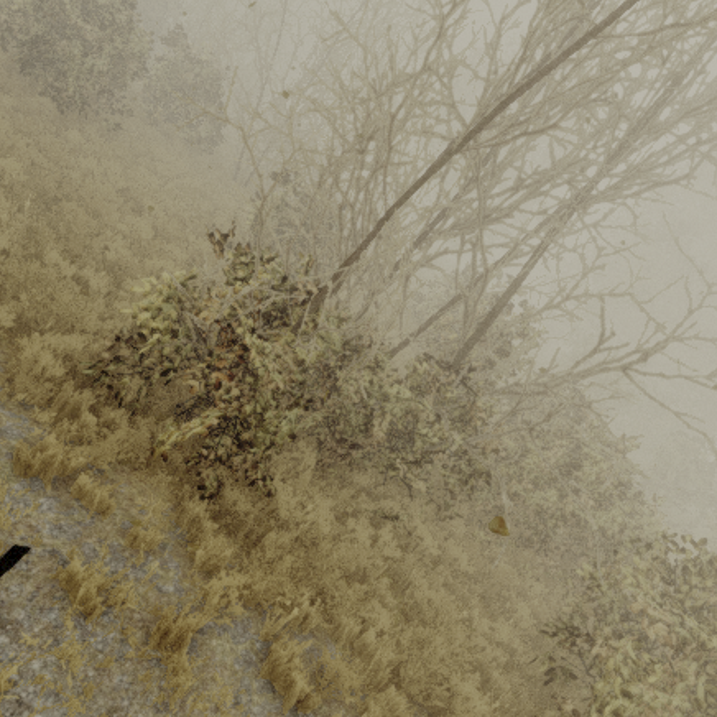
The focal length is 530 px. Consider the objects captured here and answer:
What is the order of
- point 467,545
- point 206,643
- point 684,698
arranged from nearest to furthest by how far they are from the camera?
point 206,643 < point 684,698 < point 467,545

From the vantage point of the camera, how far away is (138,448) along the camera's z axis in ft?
20.0

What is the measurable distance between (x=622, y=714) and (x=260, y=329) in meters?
5.63

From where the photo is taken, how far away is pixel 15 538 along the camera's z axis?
179 inches

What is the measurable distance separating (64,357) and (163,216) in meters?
5.82

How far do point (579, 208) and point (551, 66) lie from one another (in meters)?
3.52

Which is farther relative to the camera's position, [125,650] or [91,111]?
[91,111]

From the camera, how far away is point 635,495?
1096 centimetres

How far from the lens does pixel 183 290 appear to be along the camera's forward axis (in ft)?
20.0

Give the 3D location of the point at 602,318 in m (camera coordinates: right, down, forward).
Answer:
(3.51, -0.57, 7.27)

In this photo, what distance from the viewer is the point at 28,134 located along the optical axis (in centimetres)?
1089

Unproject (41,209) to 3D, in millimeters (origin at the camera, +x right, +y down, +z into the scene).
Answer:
(-5330, -2525, 9420)

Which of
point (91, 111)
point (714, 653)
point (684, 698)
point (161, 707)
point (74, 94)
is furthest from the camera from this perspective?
point (91, 111)

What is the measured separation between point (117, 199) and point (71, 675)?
9.23 meters

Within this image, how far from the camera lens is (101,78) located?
13999mm

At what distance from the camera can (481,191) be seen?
6619 millimetres

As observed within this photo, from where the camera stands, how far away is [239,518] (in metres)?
6.24

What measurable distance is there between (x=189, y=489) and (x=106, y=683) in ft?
7.50

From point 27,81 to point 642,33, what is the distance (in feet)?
44.4

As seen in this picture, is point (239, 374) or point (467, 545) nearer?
point (239, 374)

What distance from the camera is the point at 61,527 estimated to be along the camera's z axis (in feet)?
16.0

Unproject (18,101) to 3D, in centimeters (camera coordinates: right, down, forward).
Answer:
(-712, -544, 1178)

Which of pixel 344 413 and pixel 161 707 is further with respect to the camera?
pixel 344 413
